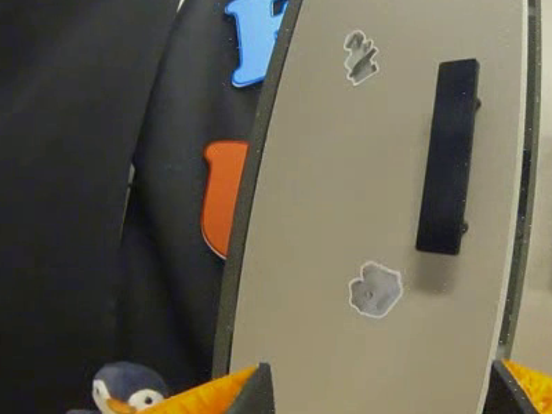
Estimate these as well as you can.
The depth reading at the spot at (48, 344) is 87 cm.
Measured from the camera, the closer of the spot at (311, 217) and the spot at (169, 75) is the spot at (311, 217).
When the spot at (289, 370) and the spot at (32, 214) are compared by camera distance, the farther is the spot at (32, 214).
